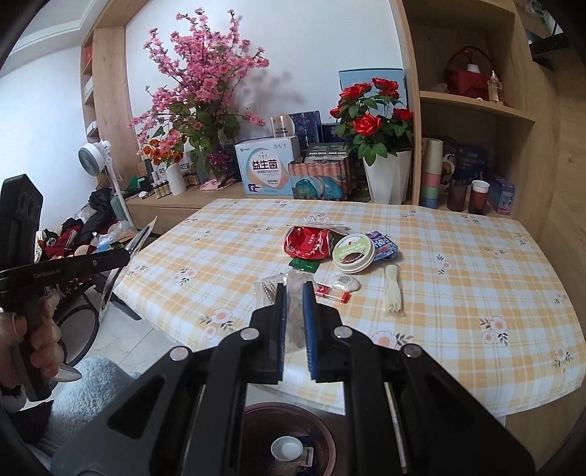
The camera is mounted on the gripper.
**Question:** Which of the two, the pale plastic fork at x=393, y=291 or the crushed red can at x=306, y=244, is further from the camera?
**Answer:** crushed red can

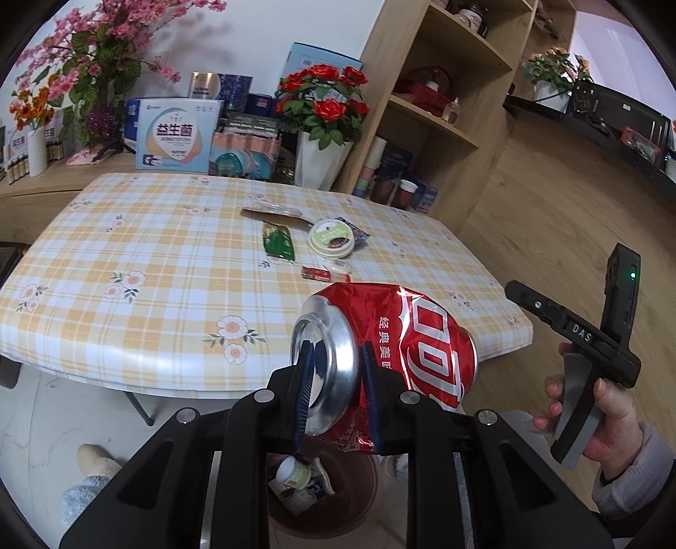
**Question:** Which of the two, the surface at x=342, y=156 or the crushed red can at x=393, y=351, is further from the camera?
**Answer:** surface at x=342, y=156

